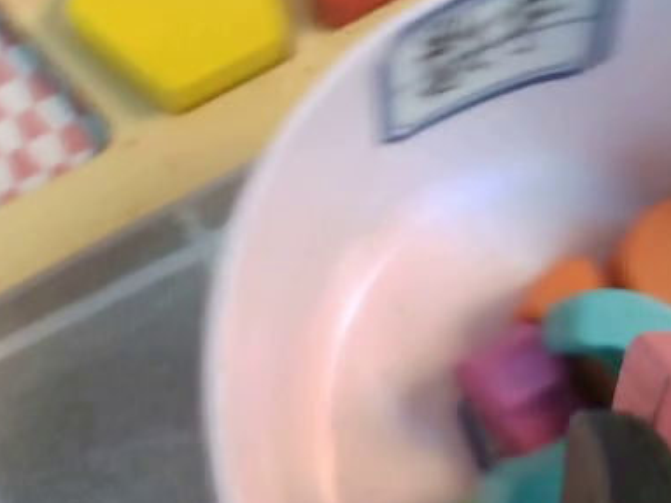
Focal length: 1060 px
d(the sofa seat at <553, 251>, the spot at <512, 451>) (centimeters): Sofa seat not found
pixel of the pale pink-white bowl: <346, 312>
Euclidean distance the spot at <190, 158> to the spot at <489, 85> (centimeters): 5
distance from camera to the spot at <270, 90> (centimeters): 18
